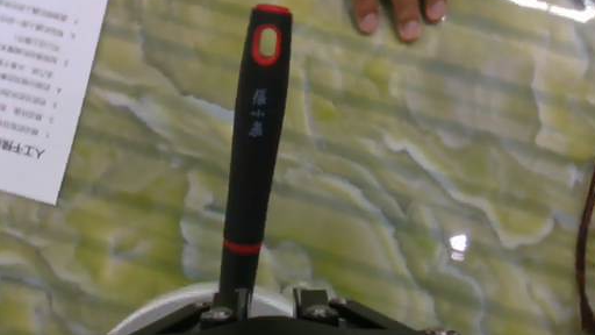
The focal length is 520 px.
In the actual world, the point at (x=248, y=72) is how far from the point at (x=406, y=164)? Use a full sentence.
Answer:
Taking depth into account, the point at (x=248, y=72) and the point at (x=406, y=164) are 18.6 centimeters apart.
Say the depth of the point at (x=406, y=164). Use a full sentence.
Answer:
The camera sees the point at (x=406, y=164) at a depth of 40.2 centimeters.
Give the depth of the point at (x=499, y=31) relative to the camera. Use a full sentence.
Answer:
The point at (x=499, y=31) sits 40.1 centimeters from the camera.
Q: distance between the point at (x=522, y=104) and the point at (x=302, y=30)? Use a full sentence.
Answer:
From the point at (x=522, y=104) to the point at (x=302, y=30) it is 17.5 centimeters.
Is the point at (x=248, y=72) further back in the scene than the point at (x=5, y=308)?
Answer:
No.
